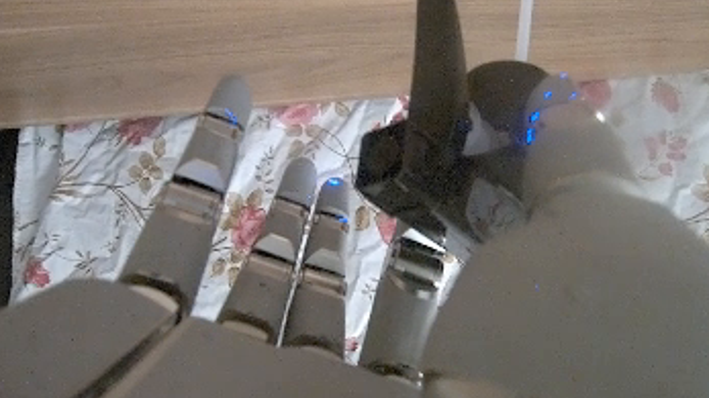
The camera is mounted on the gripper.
(1) For this image, determine the depth of the spot at pixel (x=95, y=111).
Solution: The camera depth at the spot at pixel (x=95, y=111) is 55.9 centimeters.
(2) Quick one: the spot at pixel (x=278, y=147) or the spot at pixel (x=299, y=43), which is farther out from the camera?
Solution: Of the spot at pixel (x=299, y=43) and the spot at pixel (x=278, y=147), the one with the larger depth is the spot at pixel (x=278, y=147).
(3) For this image, determine the depth of the spot at pixel (x=41, y=76).
Solution: From the viewpoint of this photo, the spot at pixel (x=41, y=76) is 48.9 centimeters away.
(4) Next: depth of the spot at pixel (x=683, y=103) minus depth of the spot at pixel (x=356, y=52).
Solution: The spot at pixel (x=683, y=103) is more remote from the camera than the spot at pixel (x=356, y=52) by 7.7 centimeters.
